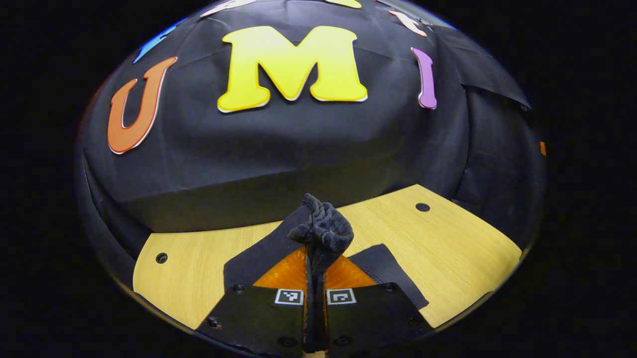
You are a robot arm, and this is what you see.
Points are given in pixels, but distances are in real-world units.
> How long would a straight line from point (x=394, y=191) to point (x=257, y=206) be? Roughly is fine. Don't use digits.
Forty-seven centimetres
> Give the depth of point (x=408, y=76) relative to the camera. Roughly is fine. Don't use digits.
Thirty-two centimetres
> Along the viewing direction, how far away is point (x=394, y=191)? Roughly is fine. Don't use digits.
Fifty-four centimetres
